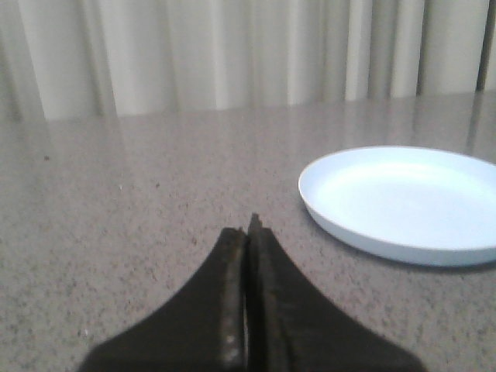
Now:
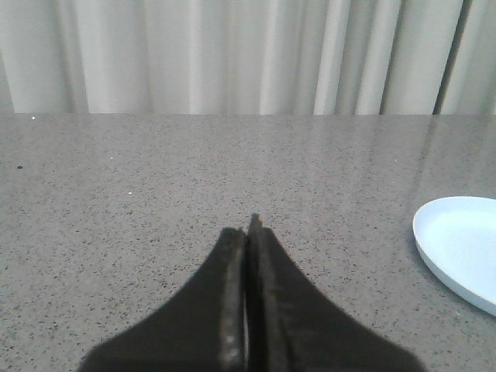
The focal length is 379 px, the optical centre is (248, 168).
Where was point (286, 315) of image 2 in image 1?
on the gripper
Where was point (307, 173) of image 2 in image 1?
[344, 147]
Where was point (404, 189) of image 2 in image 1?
[456, 152]
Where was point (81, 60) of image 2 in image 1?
[108, 64]
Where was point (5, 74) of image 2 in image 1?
[35, 80]
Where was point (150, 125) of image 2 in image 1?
[177, 121]
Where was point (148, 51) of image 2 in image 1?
[172, 49]
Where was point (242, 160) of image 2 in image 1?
[273, 141]
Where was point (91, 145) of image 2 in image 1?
[118, 138]
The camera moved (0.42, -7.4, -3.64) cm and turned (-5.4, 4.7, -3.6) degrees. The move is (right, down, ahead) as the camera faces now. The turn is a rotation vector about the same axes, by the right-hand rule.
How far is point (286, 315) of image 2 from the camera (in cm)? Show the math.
In image 1: it moves with the camera, so can't triangulate
Depth by eye ≈ 7.2 cm
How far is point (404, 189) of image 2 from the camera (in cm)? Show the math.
In image 1: (456, 152)
Lens distortion: small
With the camera's turn undone = (456, 152) rotated by (5.4, -4.7, 3.6) degrees = (420, 129)
Shift in y = 129 − 189 = -60 px
Pixels from centre = 129 − 168 = -39 px
Depth = (focal length × move down − pixels from centre × move ahead) ÷ shift = (379 × (-7.4) − (-39) × (-3.64)) ÷ (-60) = (-2804.6 − 141.96) ÷ (-60) = -2946.56 ÷ (-60) = 49.1 cm
